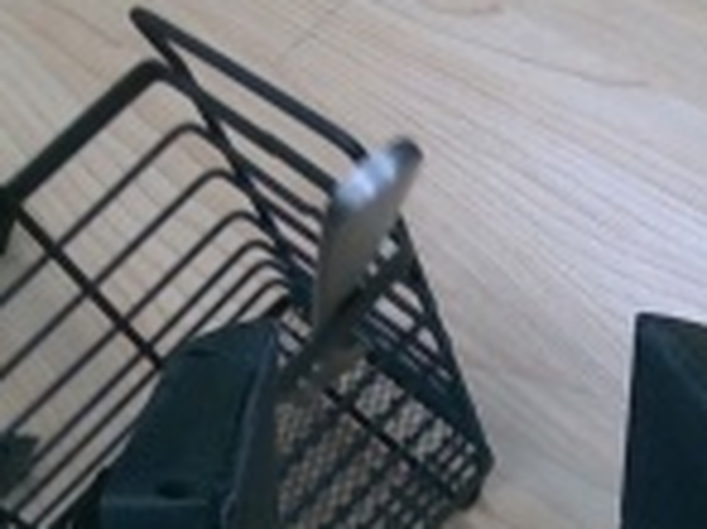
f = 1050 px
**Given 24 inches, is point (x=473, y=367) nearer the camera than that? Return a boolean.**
true

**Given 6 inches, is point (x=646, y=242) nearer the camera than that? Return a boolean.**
false

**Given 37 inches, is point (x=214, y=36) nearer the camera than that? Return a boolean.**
true

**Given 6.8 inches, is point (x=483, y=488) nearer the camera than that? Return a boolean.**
false

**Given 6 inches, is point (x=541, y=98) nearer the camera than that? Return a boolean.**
false

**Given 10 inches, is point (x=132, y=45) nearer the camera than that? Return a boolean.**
false

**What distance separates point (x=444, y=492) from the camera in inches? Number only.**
10.9

